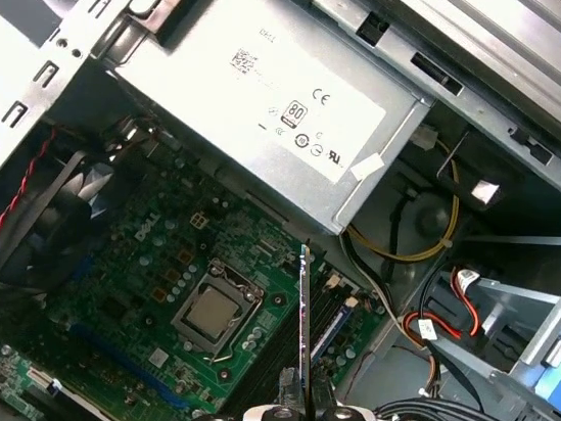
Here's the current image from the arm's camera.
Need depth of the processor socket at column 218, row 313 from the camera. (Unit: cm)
32.2 cm.
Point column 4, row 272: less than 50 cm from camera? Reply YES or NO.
YES.
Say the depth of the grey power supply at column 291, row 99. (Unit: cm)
19.5 cm.
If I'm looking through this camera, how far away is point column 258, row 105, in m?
0.194 m.
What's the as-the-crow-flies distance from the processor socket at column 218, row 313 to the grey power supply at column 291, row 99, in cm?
19.4 cm.
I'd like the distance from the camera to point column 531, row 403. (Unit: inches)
8.4 in.
